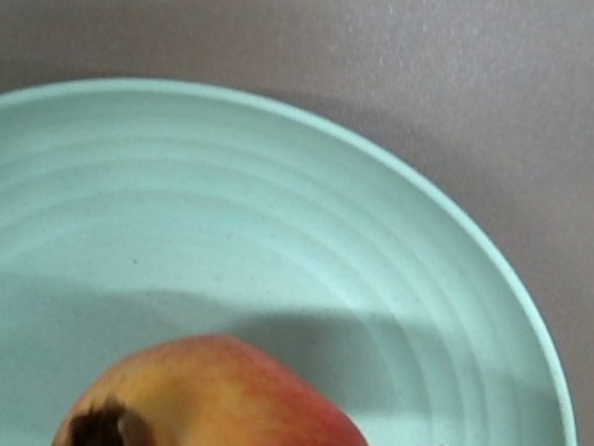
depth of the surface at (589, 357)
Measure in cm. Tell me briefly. The z-distance from the camera to the surface at (589, 357) is 20.4 centimetres.
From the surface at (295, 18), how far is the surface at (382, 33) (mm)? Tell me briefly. Straight-line distance, the surface at (295, 18) to the surface at (382, 33): 23 millimetres.
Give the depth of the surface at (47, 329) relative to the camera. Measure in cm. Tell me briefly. Relative to the camera, the surface at (47, 329) sits at a depth of 18.7 centimetres.
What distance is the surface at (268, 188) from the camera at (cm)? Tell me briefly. The surface at (268, 188) sits 17.7 centimetres from the camera.
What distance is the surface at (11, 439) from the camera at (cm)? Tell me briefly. In camera coordinates, the surface at (11, 439) has a depth of 19.4 centimetres.
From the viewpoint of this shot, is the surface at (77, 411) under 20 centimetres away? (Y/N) Y
